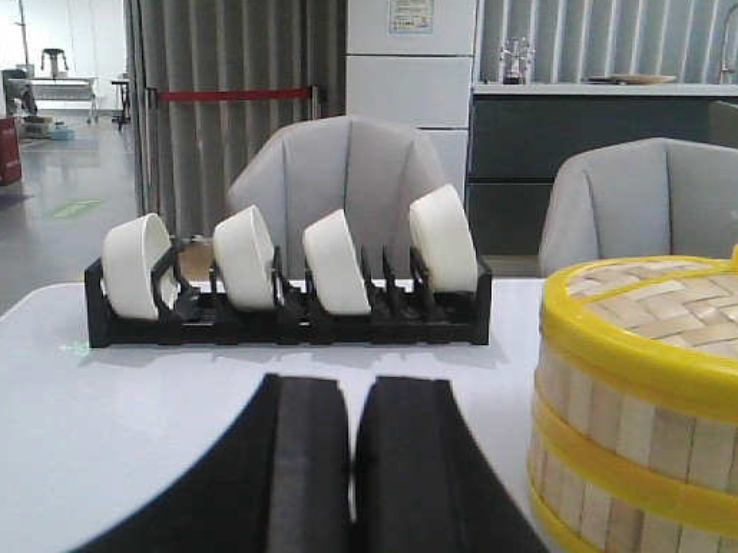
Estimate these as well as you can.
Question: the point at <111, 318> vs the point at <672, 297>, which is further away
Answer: That would be the point at <111, 318>.

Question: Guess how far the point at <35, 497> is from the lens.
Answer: About 18 inches from the camera.

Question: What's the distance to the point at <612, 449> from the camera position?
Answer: Estimated at 15 inches.

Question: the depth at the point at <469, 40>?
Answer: 112 inches.

